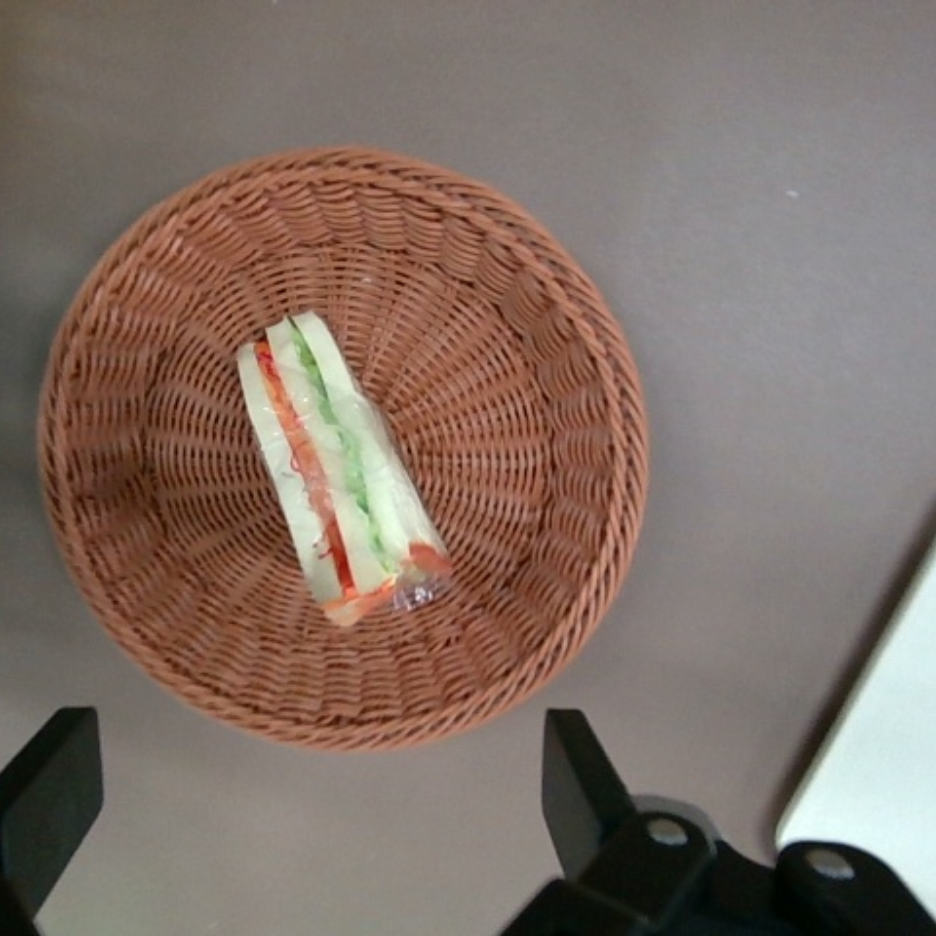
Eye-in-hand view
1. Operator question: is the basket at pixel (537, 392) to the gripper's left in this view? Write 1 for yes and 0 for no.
0
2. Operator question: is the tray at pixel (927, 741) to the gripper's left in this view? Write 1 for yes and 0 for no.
0
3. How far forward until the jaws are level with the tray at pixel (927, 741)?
23.2 cm or so.
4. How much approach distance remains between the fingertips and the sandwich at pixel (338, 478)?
Roughly 15.7 cm.
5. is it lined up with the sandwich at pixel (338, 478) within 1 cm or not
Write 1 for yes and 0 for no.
0
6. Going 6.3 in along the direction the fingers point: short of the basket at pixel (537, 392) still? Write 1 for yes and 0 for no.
1
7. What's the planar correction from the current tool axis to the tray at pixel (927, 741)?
Move the gripper 31.4 cm right and 13.4 cm down.
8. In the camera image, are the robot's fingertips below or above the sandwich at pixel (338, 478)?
The robot's fingertips appear below the sandwich at pixel (338, 478) in the camera image.
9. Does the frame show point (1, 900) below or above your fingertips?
Point (1, 900) appears below the fingertips in the frame.
